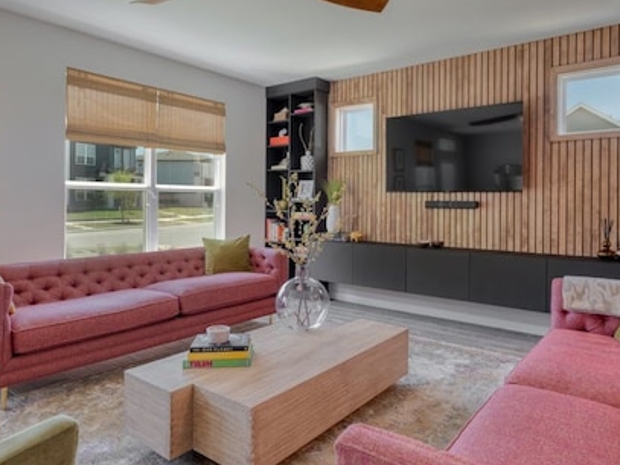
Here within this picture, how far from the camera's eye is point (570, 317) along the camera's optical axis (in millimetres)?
2627

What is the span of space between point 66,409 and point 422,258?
319cm

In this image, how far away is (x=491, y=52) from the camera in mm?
4359

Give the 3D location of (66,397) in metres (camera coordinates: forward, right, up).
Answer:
(2.87, -1.46, -0.98)

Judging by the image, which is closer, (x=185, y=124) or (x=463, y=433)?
(x=463, y=433)

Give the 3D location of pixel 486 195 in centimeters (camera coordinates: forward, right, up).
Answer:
(450, 177, 37)

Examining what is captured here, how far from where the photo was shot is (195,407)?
205cm

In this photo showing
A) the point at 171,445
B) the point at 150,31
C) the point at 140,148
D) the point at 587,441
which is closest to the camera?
the point at 587,441

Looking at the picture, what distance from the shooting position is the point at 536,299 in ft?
12.7

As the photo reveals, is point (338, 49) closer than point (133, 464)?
No

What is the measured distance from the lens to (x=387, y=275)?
190 inches

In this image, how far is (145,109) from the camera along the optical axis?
464cm

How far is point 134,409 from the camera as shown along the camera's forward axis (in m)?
2.14

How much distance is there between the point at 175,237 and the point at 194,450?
3301 mm

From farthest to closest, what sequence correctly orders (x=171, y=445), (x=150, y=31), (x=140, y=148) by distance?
(x=140, y=148) → (x=150, y=31) → (x=171, y=445)

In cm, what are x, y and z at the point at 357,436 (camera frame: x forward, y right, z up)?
(103, 11, -45)

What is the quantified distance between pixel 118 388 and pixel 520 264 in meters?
3.27

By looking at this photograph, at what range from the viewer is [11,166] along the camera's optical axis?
12.4ft

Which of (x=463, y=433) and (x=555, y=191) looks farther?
(x=555, y=191)

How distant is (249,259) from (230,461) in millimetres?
2802

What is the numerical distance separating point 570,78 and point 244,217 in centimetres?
382

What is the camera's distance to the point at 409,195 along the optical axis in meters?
5.03

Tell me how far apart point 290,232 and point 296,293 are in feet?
1.46
